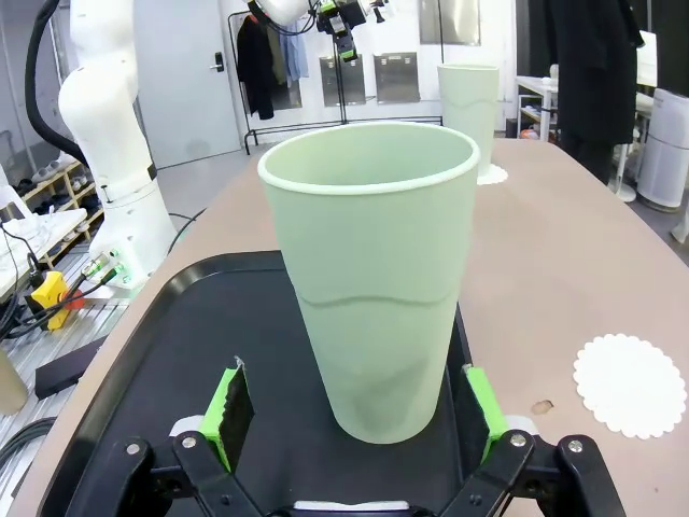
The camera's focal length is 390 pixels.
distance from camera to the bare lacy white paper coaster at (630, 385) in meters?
The depth is 0.212 metres.
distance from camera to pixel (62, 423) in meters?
The depth is 0.226 metres.
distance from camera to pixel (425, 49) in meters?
The depth is 3.335 metres.
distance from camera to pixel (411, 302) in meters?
The depth is 0.141 metres.
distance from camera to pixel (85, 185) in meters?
The depth is 2.652 metres.
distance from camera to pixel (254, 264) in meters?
The depth is 0.375 metres.
